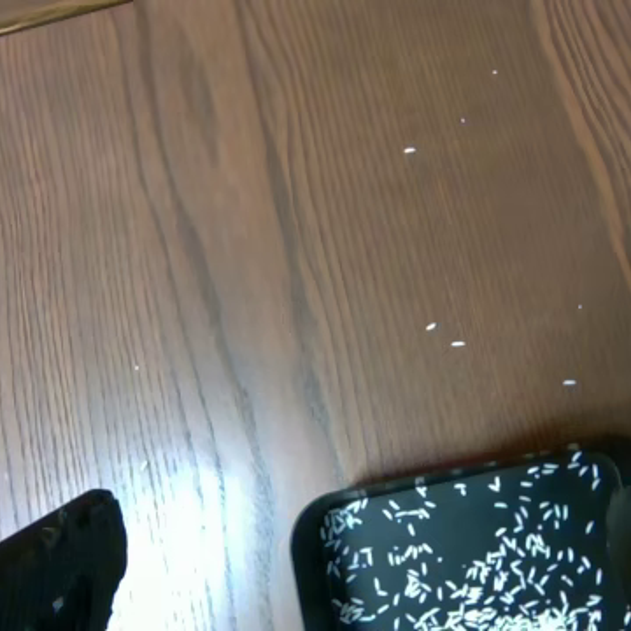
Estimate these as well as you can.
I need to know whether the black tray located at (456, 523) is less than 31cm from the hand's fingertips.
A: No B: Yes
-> B
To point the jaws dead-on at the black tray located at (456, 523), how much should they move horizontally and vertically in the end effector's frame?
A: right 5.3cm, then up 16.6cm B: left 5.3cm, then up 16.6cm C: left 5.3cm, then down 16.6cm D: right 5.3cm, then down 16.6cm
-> D
